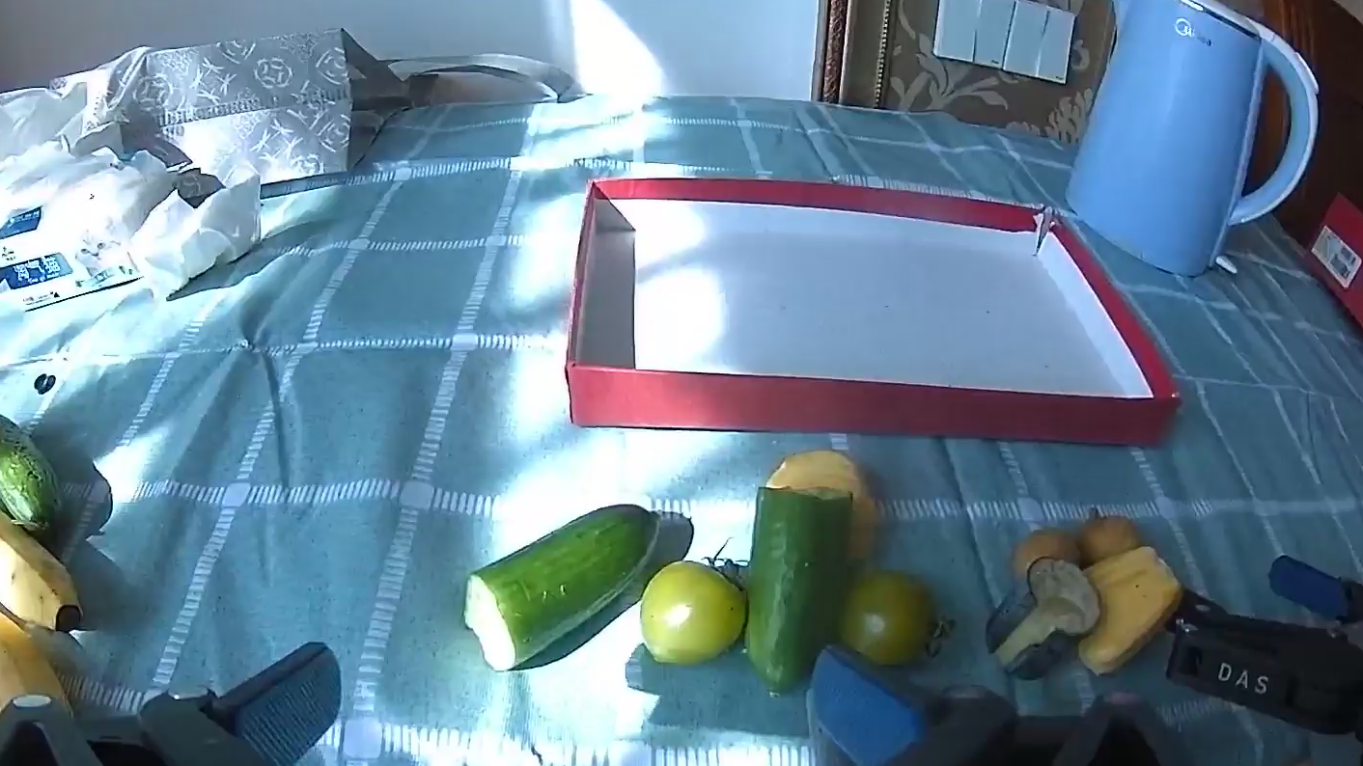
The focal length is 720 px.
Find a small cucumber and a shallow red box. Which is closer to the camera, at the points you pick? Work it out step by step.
Small cucumber: pixel (549, 587), depth ≈ 23.1 cm
Shallow red box: pixel (726, 304), depth ≈ 37.2 cm
Depths: 23.1 < 37.2
Answer: small cucumber
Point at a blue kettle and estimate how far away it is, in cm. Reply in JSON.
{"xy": [1155, 181], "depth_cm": 38.8}
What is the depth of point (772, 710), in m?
0.226
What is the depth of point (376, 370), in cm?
34.6
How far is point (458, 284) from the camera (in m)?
0.399
